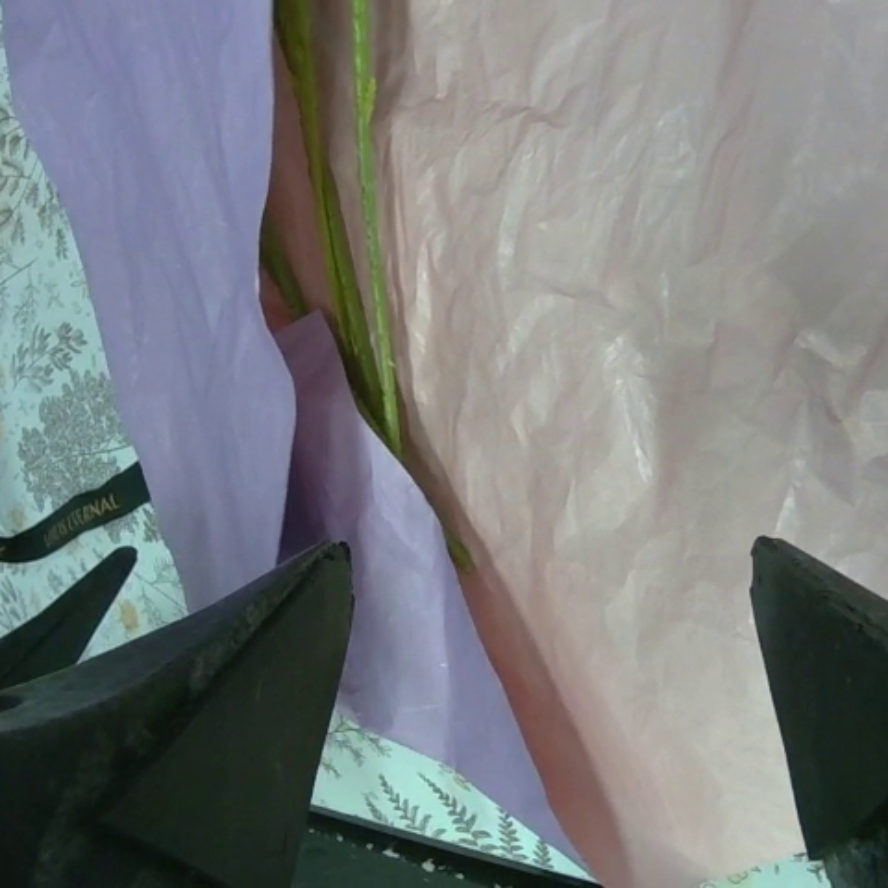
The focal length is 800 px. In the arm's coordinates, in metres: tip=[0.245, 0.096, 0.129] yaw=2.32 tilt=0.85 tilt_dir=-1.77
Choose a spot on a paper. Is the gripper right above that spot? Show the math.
Paper: pixel (861, 291)
Going straight down, the gripper lands at: (771, 441)
Gap right in the picture: about 0.024 m
Gap up in the picture: about 0.046 m
Picture right, in the arm's axes = (cos(yaw), sin(yaw)) = (cos(2.32), sin(2.32)) = (-0.681, 0.732)
Picture up, in the arm's axes = (-sin(yaw), cos(yaw)) = (-0.732, -0.681)
Move = gap right * picture right + gap up * picture up = 0.024 * (-0.681, 0.732) + 0.046 * (-0.732, -0.681) = (-0.050, -0.014) m
Target = tip + move = (0.245, 0.096) + (-0.050, -0.014) = (0.195, 0.082) m
Distance to move = sqrt((-0.050)^2 + (-0.014)^2) = 0.052 m
Lined up (within 0.02 m)? 0.052 >= 0.02, so no
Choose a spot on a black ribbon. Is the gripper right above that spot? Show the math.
Black ribbon: pixel (104, 504)
Going straight down, the gripper lands at: (771, 441)
Gap right in the picture: about -0.405 m
Gap up in the picture: about -0.082 m
Picture right, in the arm's axes = (cos(yaw), sin(yaw)) = (cos(2.32), sin(2.32)) = (-0.681, 0.732)
Picture up, in the arm's axes = (-sin(yaw), cos(yaw)) = (-0.732, -0.681)
Move = gap right * picture right + gap up * picture up = -0.405 * (-0.681, 0.732) + (-0.082) * (-0.732, -0.681) = (0.336, -0.241) m
Target = tip + move = (0.245, 0.096) + (0.336, -0.241) = (0.581, -0.145) m
Distance to move = sqrt(0.336^2 + (-0.241)^2) = 0.413 m
Lined up (within 0.02 m)? 0.413 >= 0.02, so no
